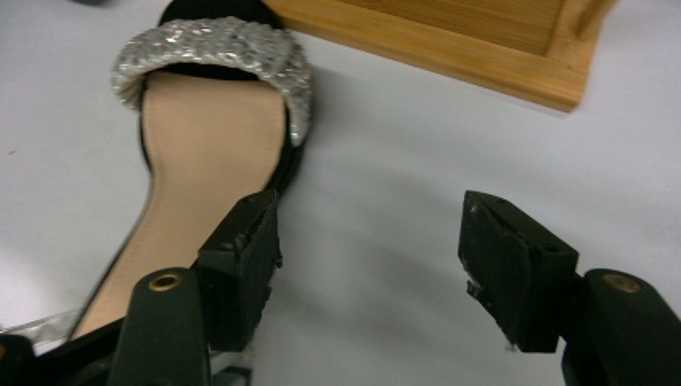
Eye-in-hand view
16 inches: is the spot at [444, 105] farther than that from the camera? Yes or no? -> no
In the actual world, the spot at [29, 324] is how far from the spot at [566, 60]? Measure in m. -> Around 0.287 meters.
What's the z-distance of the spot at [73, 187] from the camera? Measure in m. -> 0.187 meters from the camera.
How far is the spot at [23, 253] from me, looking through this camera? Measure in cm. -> Looks like 17.8 centimeters.
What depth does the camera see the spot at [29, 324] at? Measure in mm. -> I'd estimate 165 millimeters.
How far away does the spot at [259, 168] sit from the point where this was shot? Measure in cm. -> It's about 15.8 centimeters away.
